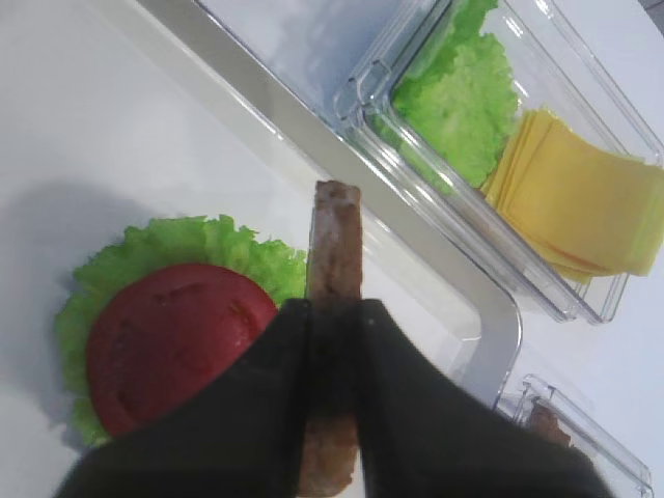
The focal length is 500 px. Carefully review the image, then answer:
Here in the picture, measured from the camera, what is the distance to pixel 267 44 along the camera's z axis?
0.938ft

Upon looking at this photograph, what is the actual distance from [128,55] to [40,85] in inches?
1.65

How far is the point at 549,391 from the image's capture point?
305 millimetres

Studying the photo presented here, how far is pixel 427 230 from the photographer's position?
0.30 meters

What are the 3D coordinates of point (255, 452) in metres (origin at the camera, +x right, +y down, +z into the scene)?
(-0.009, 0.024, 0.057)

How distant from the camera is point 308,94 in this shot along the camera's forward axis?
0.967 feet

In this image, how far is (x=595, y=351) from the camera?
39.6 centimetres

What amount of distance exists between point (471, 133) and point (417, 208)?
0.06 m

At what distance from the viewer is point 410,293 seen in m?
0.31

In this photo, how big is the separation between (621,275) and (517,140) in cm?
10.3

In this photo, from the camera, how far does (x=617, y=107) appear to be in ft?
1.07

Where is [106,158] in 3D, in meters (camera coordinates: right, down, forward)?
(-0.107, -0.035, 0.239)

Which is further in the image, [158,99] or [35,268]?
[158,99]

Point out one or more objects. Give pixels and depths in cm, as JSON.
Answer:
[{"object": "brown patty", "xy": [336, 249], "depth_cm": 12.4}]

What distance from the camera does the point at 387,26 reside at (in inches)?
12.88

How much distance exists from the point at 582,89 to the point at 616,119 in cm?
3.2

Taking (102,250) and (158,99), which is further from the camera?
(158,99)

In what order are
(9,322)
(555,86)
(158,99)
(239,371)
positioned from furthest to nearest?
(555,86)
(158,99)
(9,322)
(239,371)
